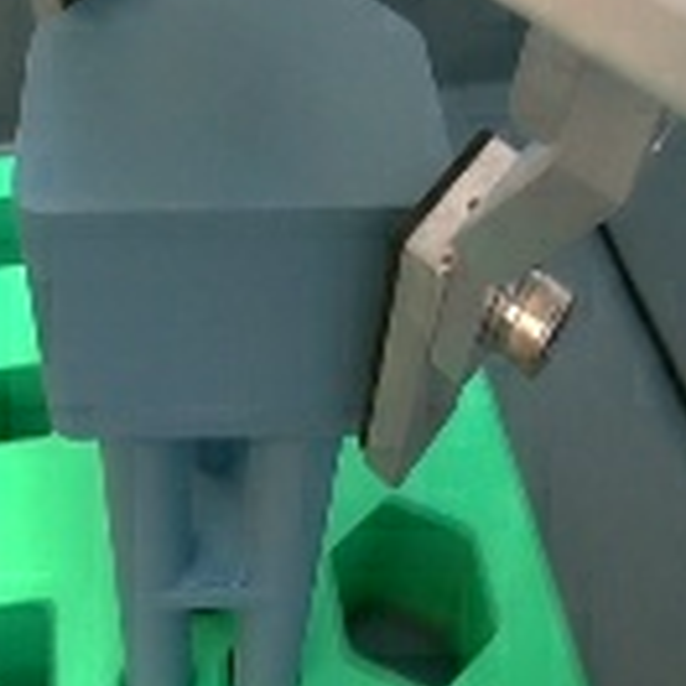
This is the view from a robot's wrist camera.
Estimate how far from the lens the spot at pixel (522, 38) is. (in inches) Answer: approx. 18.8 in
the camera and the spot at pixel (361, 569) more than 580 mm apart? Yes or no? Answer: no
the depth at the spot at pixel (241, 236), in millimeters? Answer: approx. 125 mm
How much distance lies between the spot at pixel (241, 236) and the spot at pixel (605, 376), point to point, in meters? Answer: approx. 0.285 m
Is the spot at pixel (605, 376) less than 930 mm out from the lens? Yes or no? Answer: yes
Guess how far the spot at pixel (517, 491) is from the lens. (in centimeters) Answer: approx. 27.8 cm
